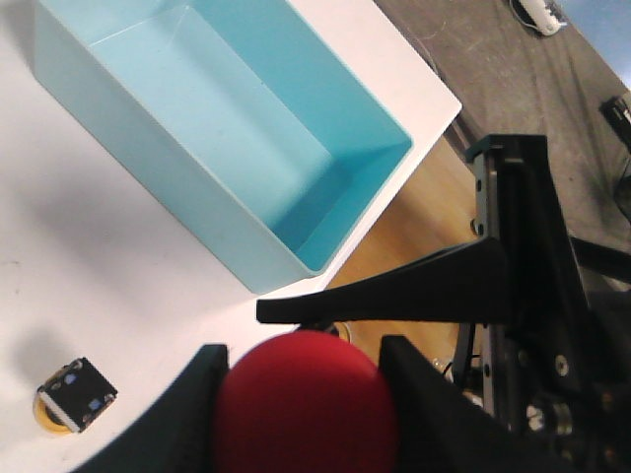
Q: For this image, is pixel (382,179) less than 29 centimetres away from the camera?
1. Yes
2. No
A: 2
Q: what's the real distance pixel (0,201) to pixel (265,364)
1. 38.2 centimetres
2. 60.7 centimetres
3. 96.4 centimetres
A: 1
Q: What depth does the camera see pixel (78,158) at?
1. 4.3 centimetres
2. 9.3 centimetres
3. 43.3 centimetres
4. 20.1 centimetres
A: 3
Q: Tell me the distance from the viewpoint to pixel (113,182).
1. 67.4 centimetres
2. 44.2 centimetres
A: 2
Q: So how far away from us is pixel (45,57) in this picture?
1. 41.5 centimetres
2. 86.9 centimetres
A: 1
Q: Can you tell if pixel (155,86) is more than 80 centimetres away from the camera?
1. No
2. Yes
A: 1
